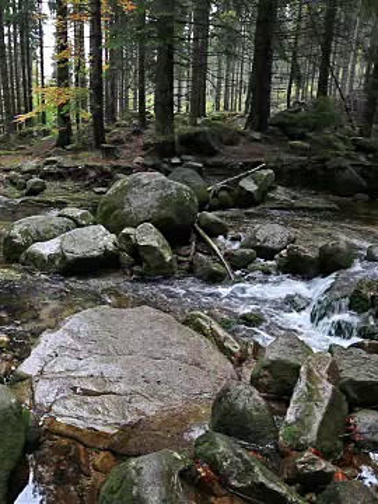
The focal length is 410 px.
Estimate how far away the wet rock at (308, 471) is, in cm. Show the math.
Opposite edges: (284, 471), (338, 471)
Real size ≈ 34.0 cm
Size in the image = 338 - 284 = 54 px
Depth = focal length × real size / size in the image = 410 × 34.0 / 54 = 258.1 cm
